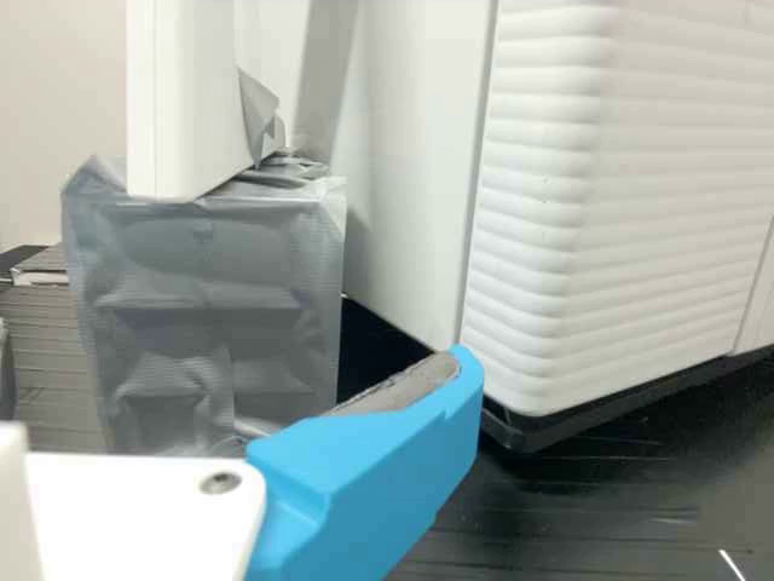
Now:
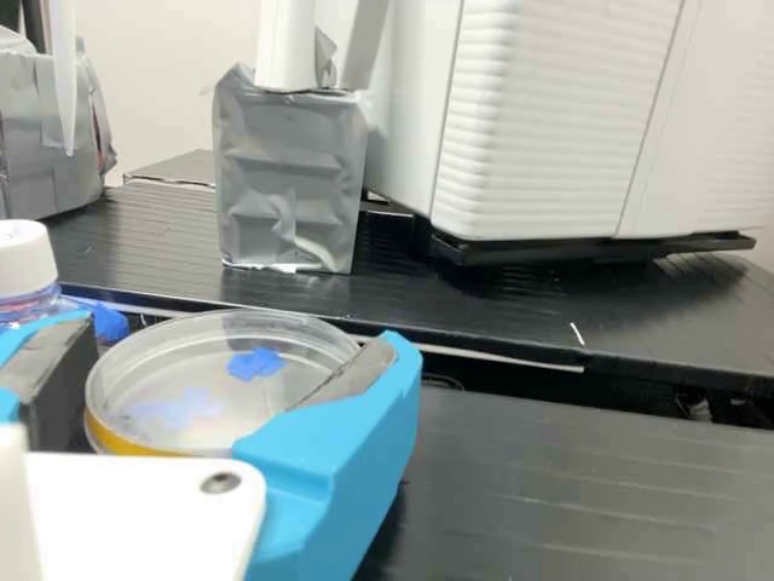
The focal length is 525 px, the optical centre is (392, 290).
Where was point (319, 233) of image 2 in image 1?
[277, 406]
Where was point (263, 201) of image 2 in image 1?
[173, 370]
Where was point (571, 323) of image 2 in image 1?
[721, 550]
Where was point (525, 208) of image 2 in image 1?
[617, 351]
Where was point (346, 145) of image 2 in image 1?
[308, 272]
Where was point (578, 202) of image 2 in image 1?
[689, 323]
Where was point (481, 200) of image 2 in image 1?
[552, 355]
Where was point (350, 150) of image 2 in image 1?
[315, 279]
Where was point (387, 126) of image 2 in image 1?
[366, 205]
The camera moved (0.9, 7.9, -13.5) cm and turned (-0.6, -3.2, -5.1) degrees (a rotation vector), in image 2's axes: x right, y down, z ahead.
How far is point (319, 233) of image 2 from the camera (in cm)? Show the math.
In image 1: (277, 406)
Lens distortion: small
Corrected for the turn = (277, 406) rotated by (0.6, 3.2, 5.1) degrees = (298, 390)
Shift in y = 390 - 233 = 157 px
Pixels from centre = 390 - 290 = 100 px
Depth = (focal length × move down - pixels from centre × move ahead) / shift = (525 × 7.9 - 100 × (-13.5)) / 157 = (4147.5 - (-1350)) / 157 = 5497.5 / 157 = 35.0 cm
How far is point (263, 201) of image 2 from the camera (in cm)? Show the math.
In image 1: (173, 370)
Lens distortion: small
Corrected for the turn = (173, 370) rotated by (0.6, 3.2, 5.1) degrees = (201, 345)
Shift in y = 345 - 201 = 144 px
Pixels from centre = 345 - 290 = 55 px
Depth = (focal length × move down - pixels from centre × move ahead) / shift = (525 × 7.9 - 55 × (-13.5)) / 144 = (4147.5 - (-742.5)) / 144 = 4890 / 144 = 34.0 cm
